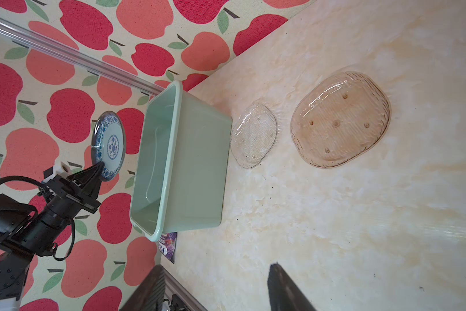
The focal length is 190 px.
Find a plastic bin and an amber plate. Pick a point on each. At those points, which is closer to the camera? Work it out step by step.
Plastic bin: at (190, 150), depth ≈ 46.9 cm
Amber plate: at (339, 120), depth ≈ 33.7 cm
Compare the depths: 33.7 < 46.9
Closer: amber plate
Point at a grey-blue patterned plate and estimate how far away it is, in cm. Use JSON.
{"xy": [109, 146], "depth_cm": 46.3}
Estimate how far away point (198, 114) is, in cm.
48.6
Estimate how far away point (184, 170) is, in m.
0.456
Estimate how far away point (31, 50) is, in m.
0.637
